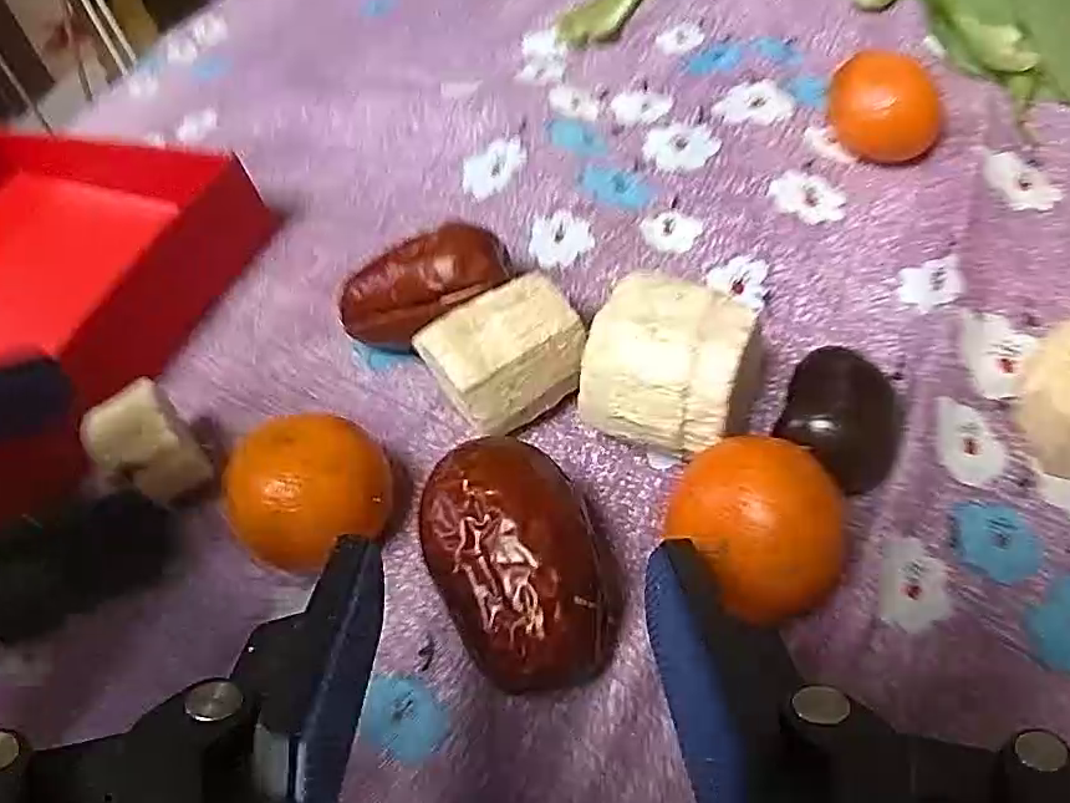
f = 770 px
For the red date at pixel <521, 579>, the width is 0.031 meters.
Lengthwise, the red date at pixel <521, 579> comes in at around 0.050 meters.
